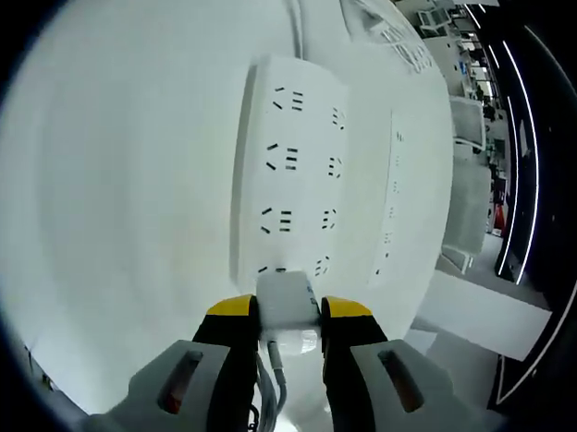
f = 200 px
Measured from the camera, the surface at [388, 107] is 238 millimetres away.
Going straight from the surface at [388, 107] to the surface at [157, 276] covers 355 millimetres.
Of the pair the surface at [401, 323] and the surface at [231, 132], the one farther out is the surface at [401, 323].
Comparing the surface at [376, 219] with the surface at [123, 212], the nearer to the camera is the surface at [123, 212].
